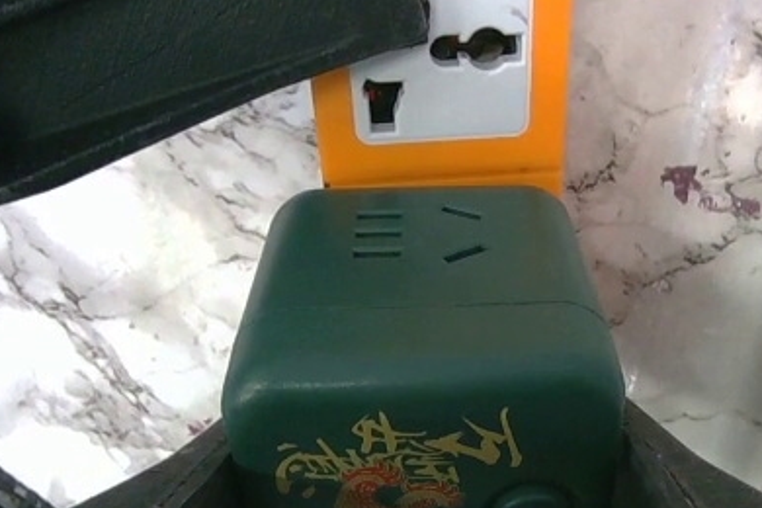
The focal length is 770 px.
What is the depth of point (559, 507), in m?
0.112
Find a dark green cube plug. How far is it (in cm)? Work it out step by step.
Pixel: (423, 403)
Opposite edges: (223, 405), (622, 400)
Apparent size = √((622 − 223)² + (405 − 400)²) = 399 px
Physical size ≈ 5.4 cm
Depth = focal length × physical size / apparent size = 770 × 5.4 / 399 = 10.4 cm
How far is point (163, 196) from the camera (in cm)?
28.4
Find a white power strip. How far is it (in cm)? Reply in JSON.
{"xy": [454, 86], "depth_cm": 14.4}
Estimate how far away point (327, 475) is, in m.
0.108
